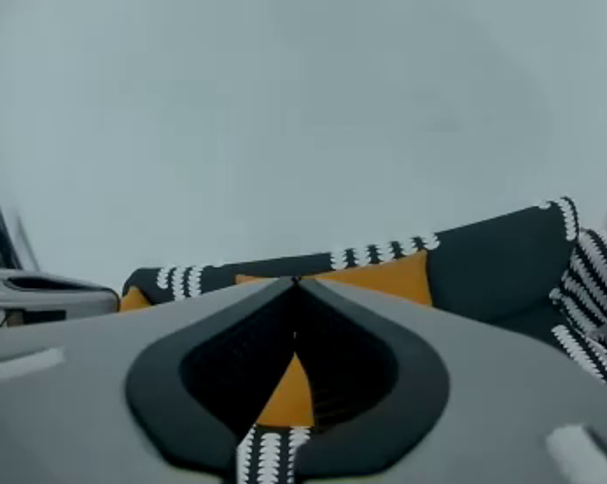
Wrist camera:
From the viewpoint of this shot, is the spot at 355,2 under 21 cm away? no
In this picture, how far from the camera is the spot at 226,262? I'd estimate 88.8 cm.
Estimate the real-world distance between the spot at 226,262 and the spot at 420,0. Estimated: 98.4 cm.
